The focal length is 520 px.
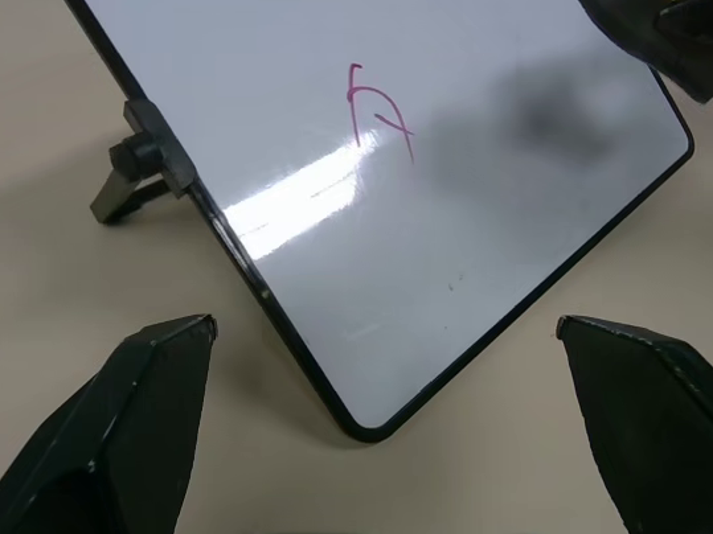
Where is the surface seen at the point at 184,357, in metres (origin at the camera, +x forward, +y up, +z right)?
(0.084, -0.015, -0.028)

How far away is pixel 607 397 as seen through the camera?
8.6cm

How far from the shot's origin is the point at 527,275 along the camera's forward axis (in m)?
0.232

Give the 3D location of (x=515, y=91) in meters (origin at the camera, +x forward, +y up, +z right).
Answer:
(0.256, 0.085, 0.077)

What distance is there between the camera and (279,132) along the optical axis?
0.629ft

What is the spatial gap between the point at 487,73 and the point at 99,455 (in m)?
0.241

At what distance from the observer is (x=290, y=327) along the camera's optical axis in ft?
0.580

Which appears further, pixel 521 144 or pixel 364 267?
pixel 521 144

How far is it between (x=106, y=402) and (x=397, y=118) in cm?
17.9

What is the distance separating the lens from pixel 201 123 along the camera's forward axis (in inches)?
7.05

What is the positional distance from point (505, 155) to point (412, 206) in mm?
62

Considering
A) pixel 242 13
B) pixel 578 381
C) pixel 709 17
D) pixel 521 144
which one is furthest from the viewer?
pixel 521 144

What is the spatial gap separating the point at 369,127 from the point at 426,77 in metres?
0.043

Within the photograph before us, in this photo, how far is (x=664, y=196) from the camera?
30.4 centimetres

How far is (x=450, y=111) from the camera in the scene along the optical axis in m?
0.232

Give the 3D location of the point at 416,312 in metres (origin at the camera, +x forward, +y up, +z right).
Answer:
(0.201, -0.018, 0.023)

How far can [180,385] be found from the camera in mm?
82

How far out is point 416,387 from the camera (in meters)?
0.193

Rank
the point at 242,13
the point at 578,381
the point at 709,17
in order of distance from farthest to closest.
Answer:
the point at 242,13, the point at 709,17, the point at 578,381

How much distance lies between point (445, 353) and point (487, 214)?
0.066 meters

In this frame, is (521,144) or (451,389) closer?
(451,389)

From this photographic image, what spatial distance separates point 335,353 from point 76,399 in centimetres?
12.2
